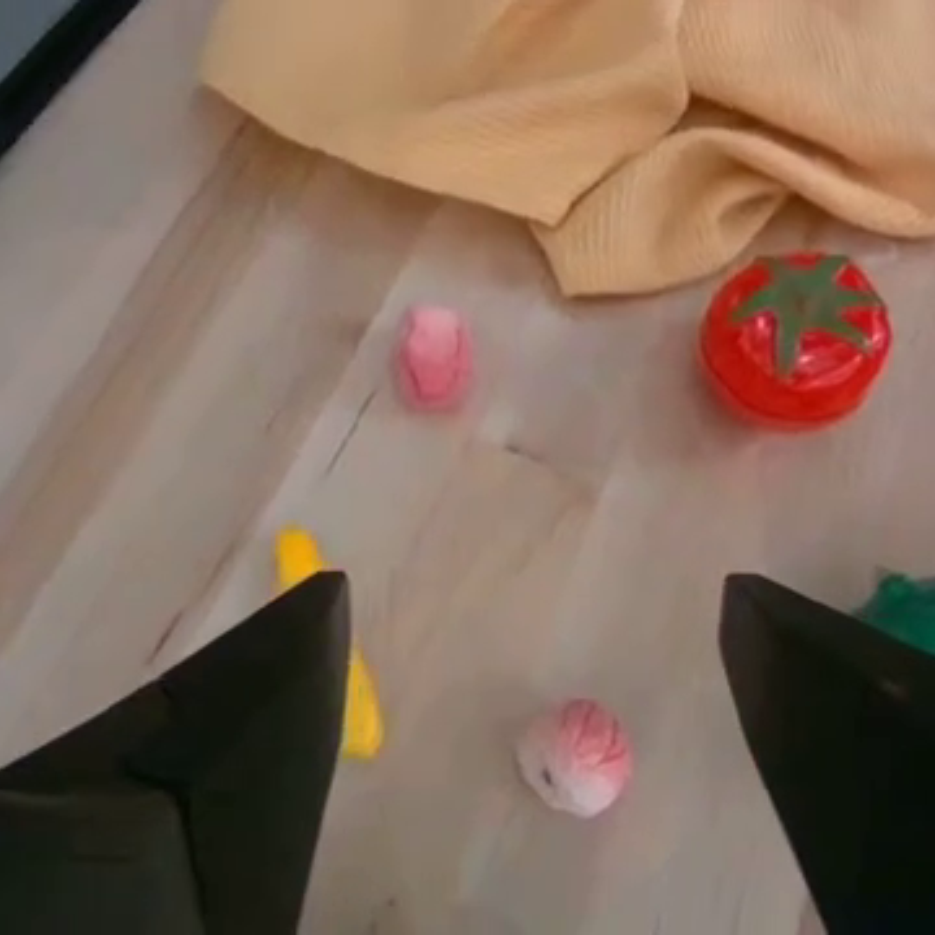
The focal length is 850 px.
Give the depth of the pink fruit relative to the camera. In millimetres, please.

211 mm.

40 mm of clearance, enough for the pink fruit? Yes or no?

Yes.

